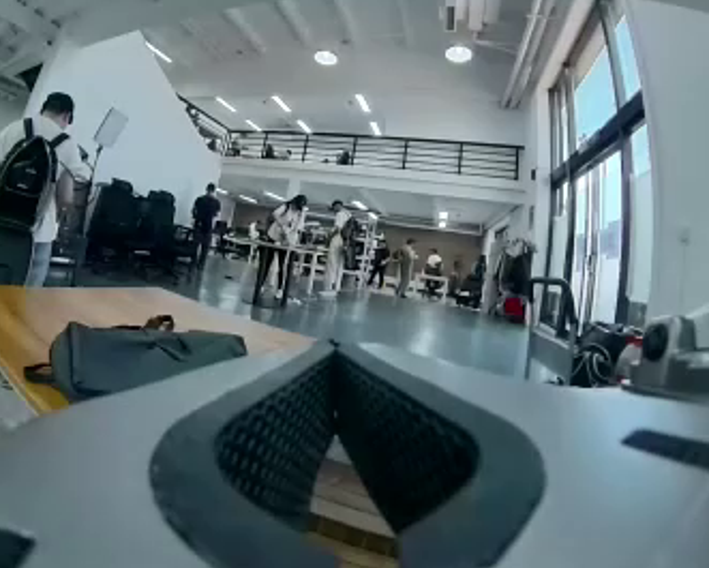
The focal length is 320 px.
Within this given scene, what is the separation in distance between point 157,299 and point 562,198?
233.35 inches

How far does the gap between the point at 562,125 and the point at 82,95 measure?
24.372ft

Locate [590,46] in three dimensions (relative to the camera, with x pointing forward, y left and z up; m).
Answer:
(3.276, -3.602, 3.151)

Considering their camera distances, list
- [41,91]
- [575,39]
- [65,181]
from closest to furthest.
[65,181] < [41,91] < [575,39]

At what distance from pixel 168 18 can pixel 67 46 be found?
173.3cm

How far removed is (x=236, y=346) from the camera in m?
0.81

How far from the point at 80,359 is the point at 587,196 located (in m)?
5.08

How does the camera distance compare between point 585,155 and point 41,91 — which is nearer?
point 41,91

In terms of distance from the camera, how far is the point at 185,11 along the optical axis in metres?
1.63

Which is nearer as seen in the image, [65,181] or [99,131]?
[65,181]

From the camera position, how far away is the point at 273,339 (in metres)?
1.32

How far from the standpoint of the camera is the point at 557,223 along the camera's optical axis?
4.99 meters

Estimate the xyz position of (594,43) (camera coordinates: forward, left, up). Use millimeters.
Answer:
(3169, -3590, 3103)

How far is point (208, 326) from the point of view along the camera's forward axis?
1.28m

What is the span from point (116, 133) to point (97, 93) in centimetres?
92.2

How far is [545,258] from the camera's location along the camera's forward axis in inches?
208.59

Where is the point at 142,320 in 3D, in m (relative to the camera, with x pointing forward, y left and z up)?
(1.106, 0.781, -0.177)

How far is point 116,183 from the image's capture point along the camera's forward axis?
129.21 inches

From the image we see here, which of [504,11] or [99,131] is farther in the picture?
[504,11]

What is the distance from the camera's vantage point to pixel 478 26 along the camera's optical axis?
14.577 ft

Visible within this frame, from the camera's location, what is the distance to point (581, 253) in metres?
4.07

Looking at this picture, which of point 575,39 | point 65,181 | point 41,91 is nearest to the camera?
point 65,181

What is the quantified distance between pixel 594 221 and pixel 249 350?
172.98 inches
